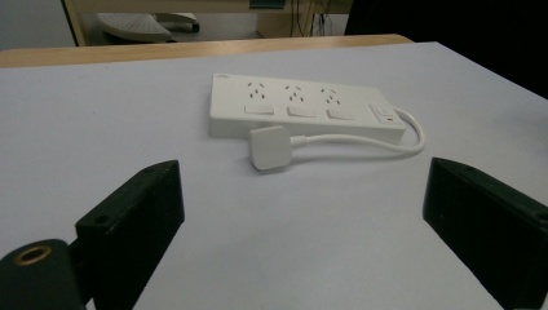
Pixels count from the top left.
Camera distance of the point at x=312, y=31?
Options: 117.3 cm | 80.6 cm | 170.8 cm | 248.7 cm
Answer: 170.8 cm
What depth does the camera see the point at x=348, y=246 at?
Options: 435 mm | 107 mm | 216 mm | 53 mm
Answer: 216 mm
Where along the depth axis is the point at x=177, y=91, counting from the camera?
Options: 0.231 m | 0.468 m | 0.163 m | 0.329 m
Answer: 0.329 m
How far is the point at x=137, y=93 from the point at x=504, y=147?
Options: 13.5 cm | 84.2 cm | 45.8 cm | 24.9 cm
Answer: 45.8 cm
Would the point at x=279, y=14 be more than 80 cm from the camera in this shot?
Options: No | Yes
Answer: Yes
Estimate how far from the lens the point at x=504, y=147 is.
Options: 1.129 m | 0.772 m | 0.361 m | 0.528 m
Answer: 0.361 m
